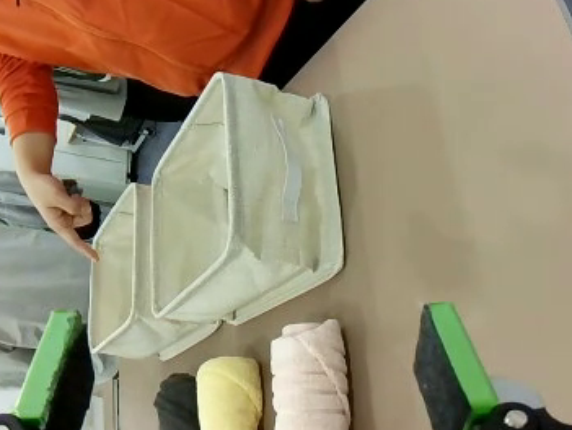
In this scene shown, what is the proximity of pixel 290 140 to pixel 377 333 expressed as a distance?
0.224m

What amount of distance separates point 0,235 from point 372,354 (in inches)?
53.77

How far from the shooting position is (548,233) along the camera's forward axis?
39.6cm

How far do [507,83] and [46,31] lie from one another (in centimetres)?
65.5

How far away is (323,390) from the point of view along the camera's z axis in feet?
1.761

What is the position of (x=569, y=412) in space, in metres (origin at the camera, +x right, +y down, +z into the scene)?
(0.193, 0.137, 0.357)

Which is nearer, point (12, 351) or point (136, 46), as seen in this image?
point (136, 46)

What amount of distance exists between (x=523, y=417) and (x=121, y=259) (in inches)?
40.99

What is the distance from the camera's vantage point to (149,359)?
110.8 centimetres

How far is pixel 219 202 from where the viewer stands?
0.849 meters

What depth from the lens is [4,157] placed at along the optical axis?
4.598 meters

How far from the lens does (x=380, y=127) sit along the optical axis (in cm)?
57.9

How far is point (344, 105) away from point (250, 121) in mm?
111

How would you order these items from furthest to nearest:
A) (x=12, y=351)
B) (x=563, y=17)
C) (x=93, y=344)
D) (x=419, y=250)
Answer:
(x=12, y=351), (x=93, y=344), (x=419, y=250), (x=563, y=17)

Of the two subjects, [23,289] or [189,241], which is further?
[23,289]

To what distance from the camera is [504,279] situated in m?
0.427

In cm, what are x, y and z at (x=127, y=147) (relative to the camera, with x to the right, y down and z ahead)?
(-120.6, -50.8, 438.5)

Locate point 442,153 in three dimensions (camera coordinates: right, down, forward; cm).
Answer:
(13.6, -5.2, 50.0)

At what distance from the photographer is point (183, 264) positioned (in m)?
0.811

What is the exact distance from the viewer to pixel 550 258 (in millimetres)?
393

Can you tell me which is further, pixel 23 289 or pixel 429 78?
pixel 23 289

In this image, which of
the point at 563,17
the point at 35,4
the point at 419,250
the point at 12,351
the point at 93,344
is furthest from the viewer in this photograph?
the point at 12,351

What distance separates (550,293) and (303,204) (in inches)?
11.17
